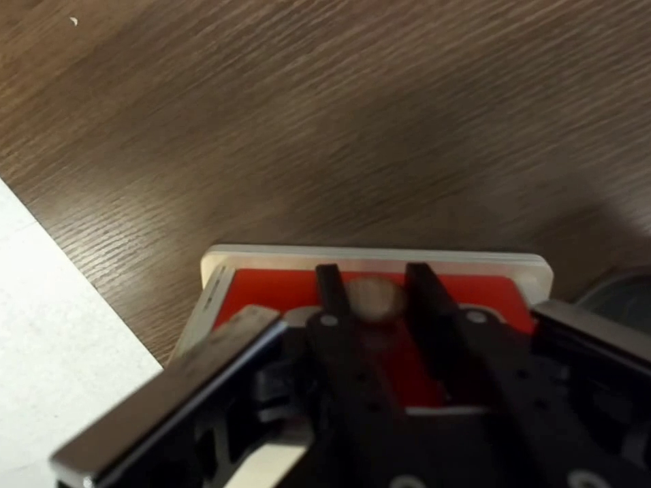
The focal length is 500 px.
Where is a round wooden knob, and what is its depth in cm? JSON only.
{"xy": [378, 297], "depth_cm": 16.6}
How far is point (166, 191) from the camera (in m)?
0.221
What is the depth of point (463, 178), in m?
0.201
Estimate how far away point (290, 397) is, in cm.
12.5
